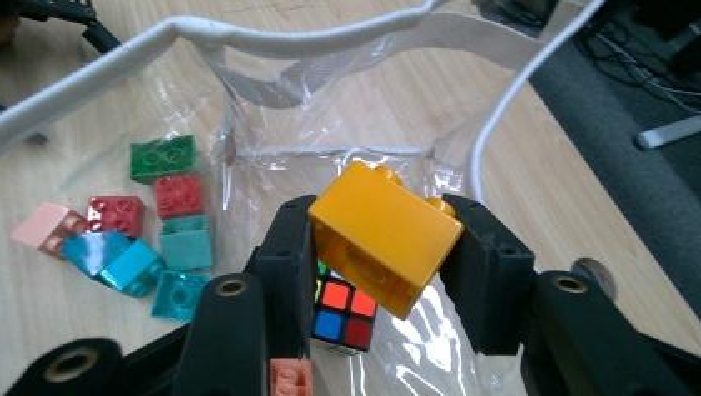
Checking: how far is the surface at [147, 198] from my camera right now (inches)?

11.1 inches.

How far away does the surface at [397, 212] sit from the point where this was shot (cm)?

8.8 centimetres.

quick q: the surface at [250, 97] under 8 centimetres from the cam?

No.

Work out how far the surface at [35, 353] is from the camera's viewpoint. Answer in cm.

23.1 centimetres.

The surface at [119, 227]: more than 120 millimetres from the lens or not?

Yes.

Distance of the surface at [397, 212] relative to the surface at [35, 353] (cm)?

27.5 centimetres.

